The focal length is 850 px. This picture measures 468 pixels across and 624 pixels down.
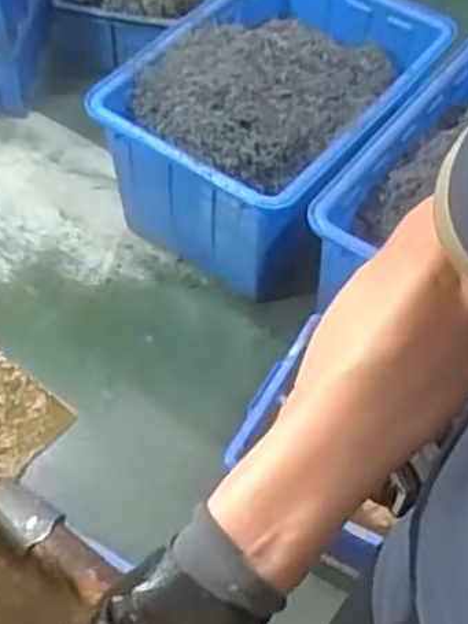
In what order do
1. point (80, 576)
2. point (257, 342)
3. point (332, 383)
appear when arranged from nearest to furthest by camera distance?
point (332, 383), point (80, 576), point (257, 342)

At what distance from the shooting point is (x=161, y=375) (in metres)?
1.617

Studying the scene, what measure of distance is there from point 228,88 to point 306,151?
0.184 m

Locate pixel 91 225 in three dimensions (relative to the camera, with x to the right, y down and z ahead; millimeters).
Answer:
(-307, -185, 1829)

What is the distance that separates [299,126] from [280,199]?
16.0 cm

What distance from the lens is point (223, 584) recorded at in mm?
461

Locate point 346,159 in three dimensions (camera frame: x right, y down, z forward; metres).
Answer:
(0.199, -0.269, 1.535)

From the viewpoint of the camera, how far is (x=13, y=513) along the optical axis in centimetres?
64.2

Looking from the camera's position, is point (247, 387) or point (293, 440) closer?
point (293, 440)

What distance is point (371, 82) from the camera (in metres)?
1.716

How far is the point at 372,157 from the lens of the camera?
1.552 m

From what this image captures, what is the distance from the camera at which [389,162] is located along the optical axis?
1561mm

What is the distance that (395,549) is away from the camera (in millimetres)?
573

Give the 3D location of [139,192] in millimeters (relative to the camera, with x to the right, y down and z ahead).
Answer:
(-192, -240, 1726)

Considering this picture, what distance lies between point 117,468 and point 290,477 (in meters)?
1.004

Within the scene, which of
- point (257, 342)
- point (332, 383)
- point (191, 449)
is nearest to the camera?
point (332, 383)

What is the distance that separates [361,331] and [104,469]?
1023 millimetres

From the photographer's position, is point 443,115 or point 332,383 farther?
point 443,115

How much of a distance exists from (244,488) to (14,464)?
11.47 inches

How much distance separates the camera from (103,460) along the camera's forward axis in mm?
1436

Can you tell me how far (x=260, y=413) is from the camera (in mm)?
1390

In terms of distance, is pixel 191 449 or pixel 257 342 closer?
pixel 191 449

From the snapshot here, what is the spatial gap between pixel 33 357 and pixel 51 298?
5.98 inches
